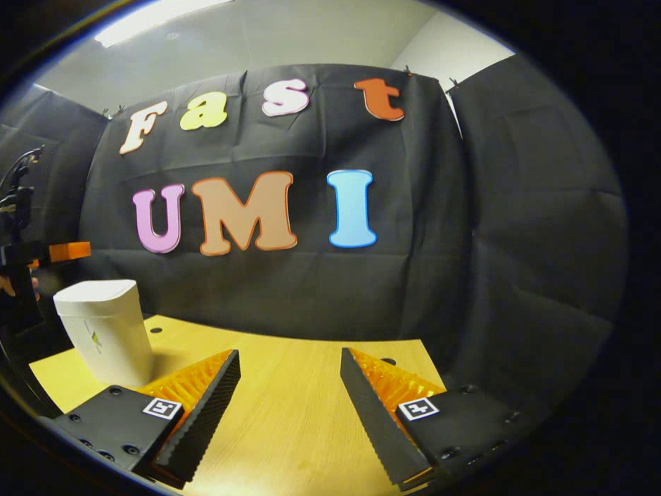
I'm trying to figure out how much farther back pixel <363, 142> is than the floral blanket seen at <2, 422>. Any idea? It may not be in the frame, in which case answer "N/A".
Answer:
N/A
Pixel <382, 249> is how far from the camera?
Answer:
~0.786 metres.
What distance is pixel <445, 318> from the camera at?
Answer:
~0.807 metres.
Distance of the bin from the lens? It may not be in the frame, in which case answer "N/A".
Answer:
~0.262 metres.
